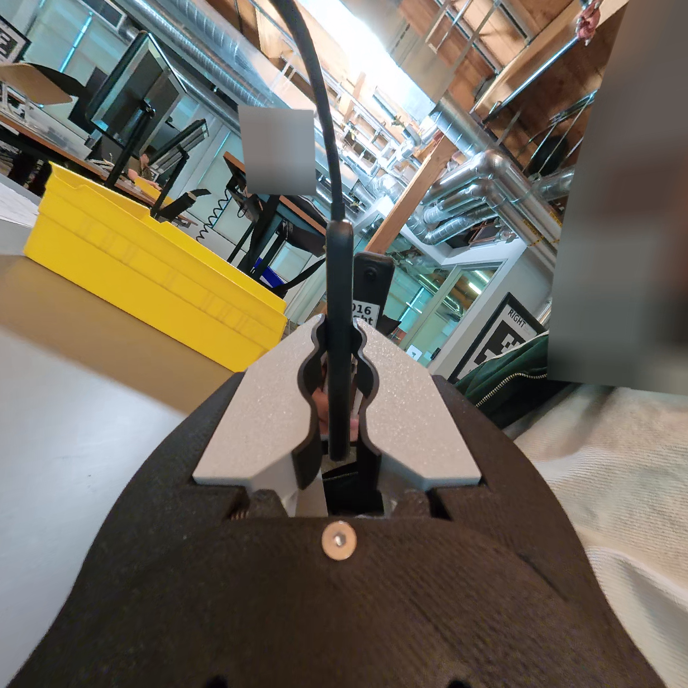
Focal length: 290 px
In camera coordinates, pixel (130, 116) has a depth of 972 millimeters.
The distance between the lens and the yellow bin at (149, 257) is 324 millimeters.
The camera is separated from the black hub at (338, 335) by 126 millimeters.
The distance from the camera to the bench at (74, 428) is 170 millimeters.
